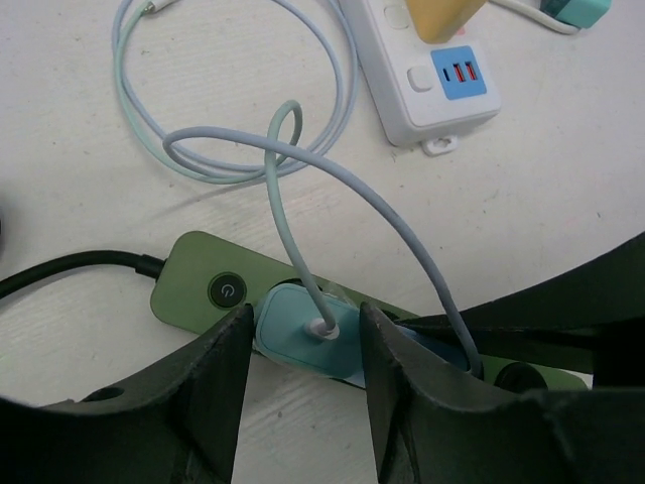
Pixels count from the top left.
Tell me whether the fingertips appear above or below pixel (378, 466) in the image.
above

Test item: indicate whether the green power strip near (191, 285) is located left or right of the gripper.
left

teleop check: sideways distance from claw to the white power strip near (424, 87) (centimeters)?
right by 7 centimetres

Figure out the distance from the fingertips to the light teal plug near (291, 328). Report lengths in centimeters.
1 centimetre

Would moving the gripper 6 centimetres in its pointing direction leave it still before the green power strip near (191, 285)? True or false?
false

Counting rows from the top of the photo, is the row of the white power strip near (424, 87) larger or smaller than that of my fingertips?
smaller

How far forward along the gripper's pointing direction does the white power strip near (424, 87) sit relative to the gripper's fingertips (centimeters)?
14 centimetres

